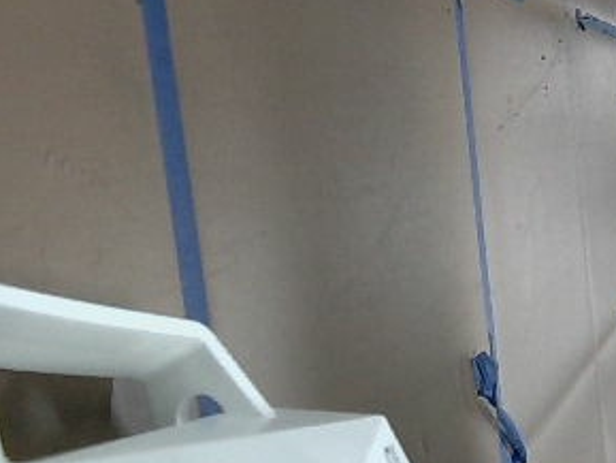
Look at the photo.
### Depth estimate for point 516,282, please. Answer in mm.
509 mm

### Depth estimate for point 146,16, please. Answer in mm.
233 mm

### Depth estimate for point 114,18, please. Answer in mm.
222 mm

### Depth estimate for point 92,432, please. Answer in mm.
205 mm

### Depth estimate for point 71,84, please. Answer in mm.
208 mm

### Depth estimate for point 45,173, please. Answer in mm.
199 mm

